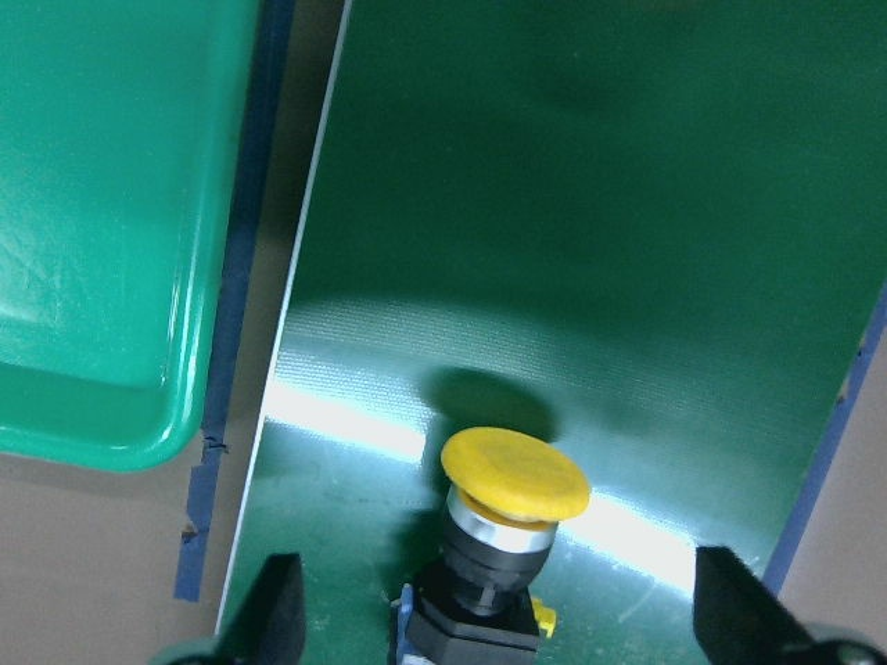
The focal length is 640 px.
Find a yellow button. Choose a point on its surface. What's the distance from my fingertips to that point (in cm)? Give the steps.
Where the fingertips would meet: pixel (494, 569), depth ≈ 16.0 cm
Yellow button: pixel (506, 470), depth ≈ 16.2 cm
Ahead = object depth - fingertip depth = 16.2 - 16.0 = 0.2 cm
Right of the fingertips ≈ 0.3 cm
Down from the fingertips ≈ -2.4 cm
Distance = sqrt(ahead^2 + right^2 + down^2) = sqrt(0.2^2 + 0.3^2 + (-2.4)^2) = 2.4 cm
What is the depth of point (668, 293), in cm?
16.7
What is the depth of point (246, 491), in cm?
17.7
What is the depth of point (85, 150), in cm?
21.3
